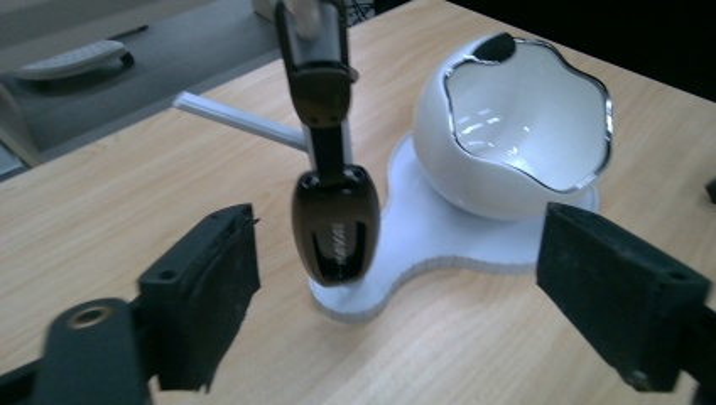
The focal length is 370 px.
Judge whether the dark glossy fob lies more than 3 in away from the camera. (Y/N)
Y
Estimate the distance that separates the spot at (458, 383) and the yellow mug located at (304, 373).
not found
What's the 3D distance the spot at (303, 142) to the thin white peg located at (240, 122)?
1.0 in
